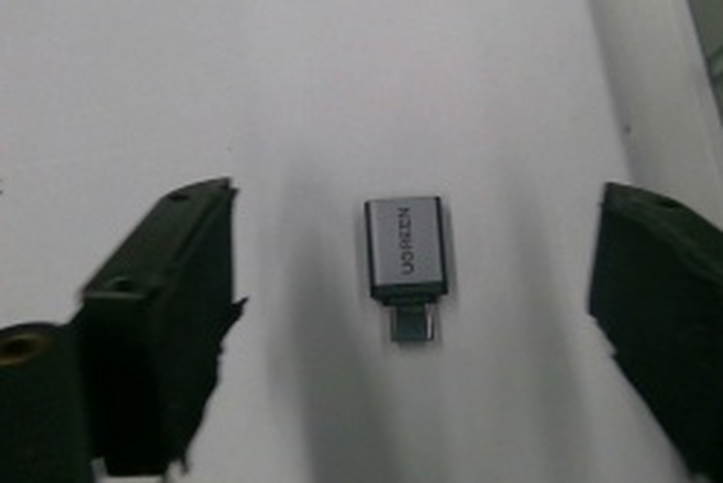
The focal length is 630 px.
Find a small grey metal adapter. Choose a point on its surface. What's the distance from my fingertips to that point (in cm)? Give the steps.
Where the fingertips would meet: at (401, 212), depth ≈ 11.2 cm
Small grey metal adapter: at (406, 244), depth ≈ 11.6 cm
Ahead = object depth - fingertip depth = 11.6 - 11.2 = 0.4 cm
Right of the fingertips ≈ 0.1 cm
Down from the fingertips ≈ 0.6 cm
Straight-line distance = √(ahead² + right² + down²) = √(0.4² + 0.1² + 0.6²) = 0.7 cm
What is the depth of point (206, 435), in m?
0.118
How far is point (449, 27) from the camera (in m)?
0.133
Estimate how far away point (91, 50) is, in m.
0.137
